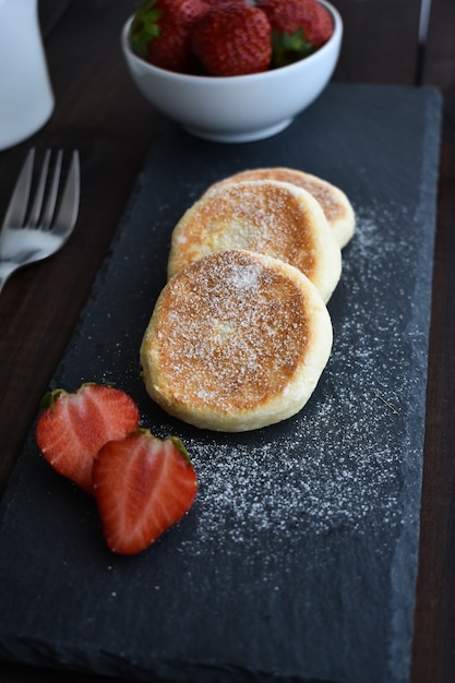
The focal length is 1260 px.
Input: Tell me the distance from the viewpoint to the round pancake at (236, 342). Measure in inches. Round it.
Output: Maybe 19 in.
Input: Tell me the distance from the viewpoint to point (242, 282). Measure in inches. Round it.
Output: Maybe 19 in.
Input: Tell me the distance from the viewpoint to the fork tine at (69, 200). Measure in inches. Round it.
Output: Maybe 23 in.
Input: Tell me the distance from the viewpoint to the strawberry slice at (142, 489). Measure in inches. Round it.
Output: Maybe 17 in.
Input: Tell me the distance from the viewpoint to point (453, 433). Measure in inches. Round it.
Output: Maybe 19 in.
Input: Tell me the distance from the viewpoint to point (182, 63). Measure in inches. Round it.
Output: Maybe 23 in.
